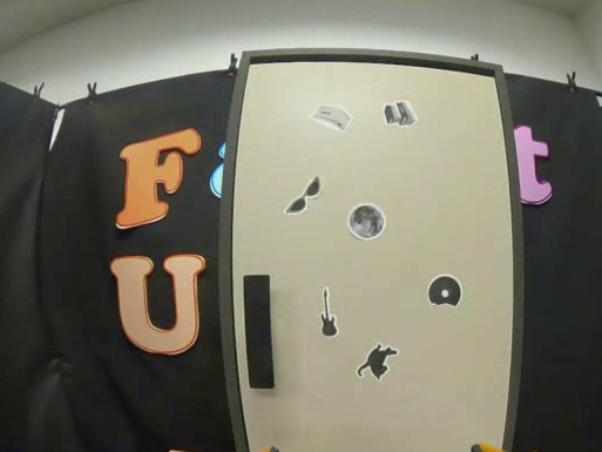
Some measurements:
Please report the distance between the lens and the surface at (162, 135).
947mm

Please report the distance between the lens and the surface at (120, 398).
844mm

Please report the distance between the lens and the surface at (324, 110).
413mm

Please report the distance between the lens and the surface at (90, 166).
950mm

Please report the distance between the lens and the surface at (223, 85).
961mm

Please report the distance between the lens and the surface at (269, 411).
363mm

